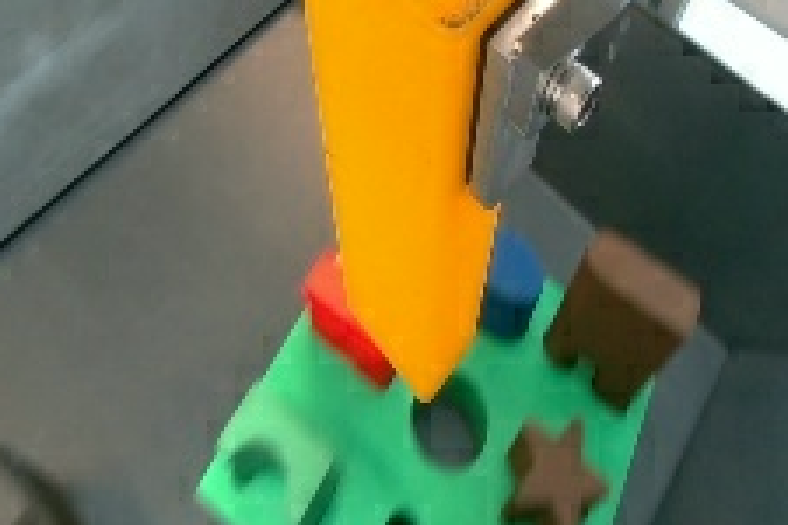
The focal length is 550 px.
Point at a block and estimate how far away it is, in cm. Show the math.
Location: (625, 313)
Edges: (587, 359), (658, 264)
Apparent span = √((658 - 587)² + (359 - 264)²) = 119 px
Actual span ≈ 7.2 cm
Distance = focal length × actual span / apparent span = 550 × 7.2 / 119 = 33.3 cm
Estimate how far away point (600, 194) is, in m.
0.47
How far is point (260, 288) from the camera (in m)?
0.46
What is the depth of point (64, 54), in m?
0.49
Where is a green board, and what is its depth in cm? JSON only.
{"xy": [316, 502], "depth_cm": 31.0}
